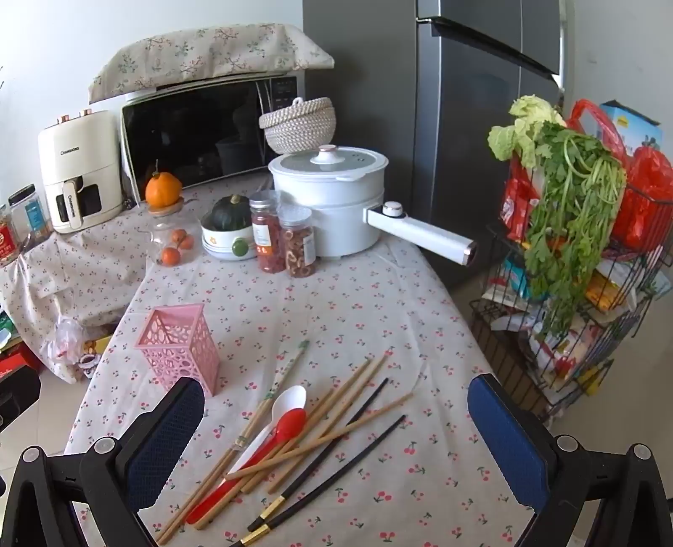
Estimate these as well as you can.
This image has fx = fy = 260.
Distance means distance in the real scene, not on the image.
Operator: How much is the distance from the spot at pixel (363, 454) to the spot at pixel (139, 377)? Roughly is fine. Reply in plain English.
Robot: The distance is about 13 inches.
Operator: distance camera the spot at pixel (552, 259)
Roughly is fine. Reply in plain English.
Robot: 12 inches from the camera.
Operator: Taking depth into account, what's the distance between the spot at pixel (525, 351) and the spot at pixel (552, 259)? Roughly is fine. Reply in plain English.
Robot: It comes to 11 inches.
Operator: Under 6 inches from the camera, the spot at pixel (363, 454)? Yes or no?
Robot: no
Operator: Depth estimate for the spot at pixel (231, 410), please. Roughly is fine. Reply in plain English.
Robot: About 14 inches.
